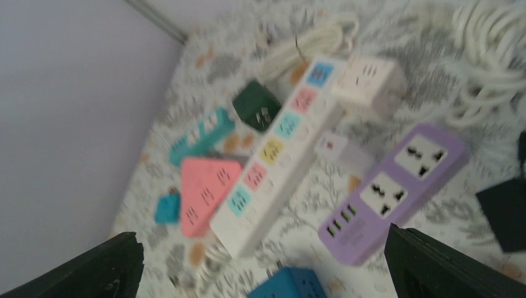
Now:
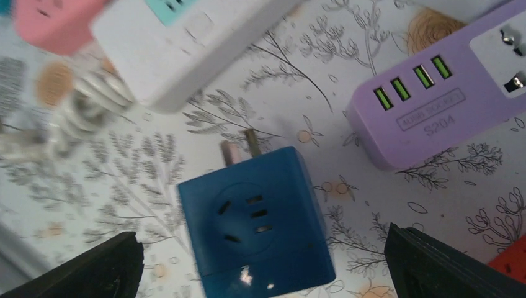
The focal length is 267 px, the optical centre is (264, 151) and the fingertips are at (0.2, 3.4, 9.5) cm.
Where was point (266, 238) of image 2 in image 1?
out of view
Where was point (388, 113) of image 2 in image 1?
[334, 238]
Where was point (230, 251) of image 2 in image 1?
out of view
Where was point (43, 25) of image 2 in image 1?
[192, 227]
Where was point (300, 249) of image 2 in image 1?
out of view
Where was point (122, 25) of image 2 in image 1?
[221, 221]
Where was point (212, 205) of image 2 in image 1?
out of view
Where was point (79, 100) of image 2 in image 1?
[207, 260]
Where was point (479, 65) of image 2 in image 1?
[367, 205]
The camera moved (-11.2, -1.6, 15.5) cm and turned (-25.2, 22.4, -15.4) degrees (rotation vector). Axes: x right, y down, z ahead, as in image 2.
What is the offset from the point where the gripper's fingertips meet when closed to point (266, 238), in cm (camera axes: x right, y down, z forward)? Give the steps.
In image 1: out of view, so can't triangulate
Estimated depth ≈ 11.3 cm
Right of the camera = (x - centre x) * depth / focal length = (266 - 264) * 11.3 / 267 = 0.1 cm
Down from the camera = (y - centre y) * depth / focal length = (238 - 151) * 11.3 / 267 = 3.7 cm
From the fingertips = (right, down, depth) - fingertips = (0.1, 3.7, 11.3) - (0.2, 3.4, 9.5) = (-0.1, 0.3, 1.8) cm
Between the fingers? maybe
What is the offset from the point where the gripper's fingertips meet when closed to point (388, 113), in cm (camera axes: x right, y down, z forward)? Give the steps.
In image 1: (334, 238)
Lens distortion: small
With the camera's turn undone = (334, 238) rotated by (25.2, -22.4, 15.4) degrees = (218, 118)
Disparity in x = 218 - 388 = -170 px
Pixels from centre = 218 - 264 = -46 px
Depth = (focal length * move right - pixels from centre * move ahead) / disparity = (267 * (-11.2) - (-46) * 15.5) / (-170) = (-2990.4 - (-713)) / (-170) = -2277.4 / (-170) = 13.4 cm
Right of the camera = (x - centre x) * depth / focal length = (388 - 264) * 13.4 / 267 = 6.2 cm
Down from the camera = (y - centre y) * depth / focal length = (113 - 151) * 13.4 / 267 = -1.9 cm
From the fingertips = (right, down, depth) - fingertips = (6.2, -1.9, 13.4) - (0.2, 3.4, 9.5) = (6.0, -5.3, 3.9) cm
Between the fingers? no
